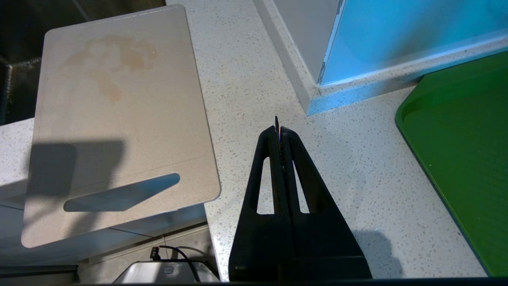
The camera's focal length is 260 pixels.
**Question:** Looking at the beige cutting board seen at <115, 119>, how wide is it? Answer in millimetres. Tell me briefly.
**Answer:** Close to 259 mm.

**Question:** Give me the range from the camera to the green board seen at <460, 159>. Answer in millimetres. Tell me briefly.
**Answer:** Somewhere near 339 mm.

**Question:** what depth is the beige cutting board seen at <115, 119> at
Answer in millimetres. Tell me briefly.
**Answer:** 382 mm or so.

